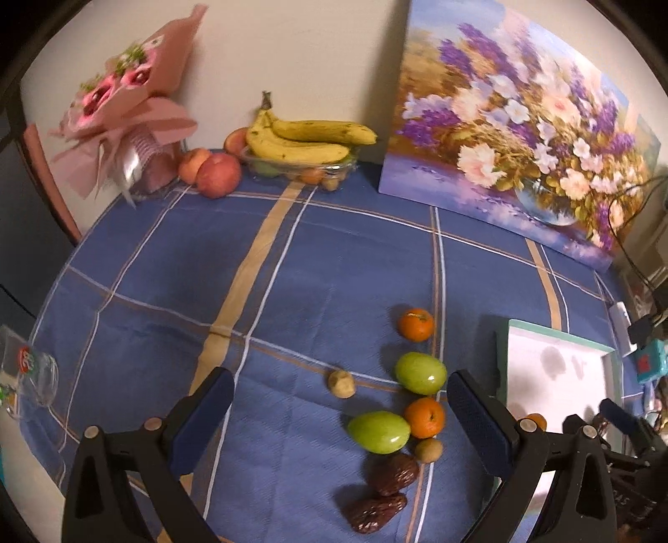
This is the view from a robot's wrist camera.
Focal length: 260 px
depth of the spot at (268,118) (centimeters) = 35.4
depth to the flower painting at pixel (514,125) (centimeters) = 25.7
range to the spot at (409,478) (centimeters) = 16.9
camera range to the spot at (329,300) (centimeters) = 28.1
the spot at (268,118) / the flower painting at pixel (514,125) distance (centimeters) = 40.3
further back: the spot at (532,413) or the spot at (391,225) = spot at (391,225)
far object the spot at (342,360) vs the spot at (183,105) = spot at (183,105)
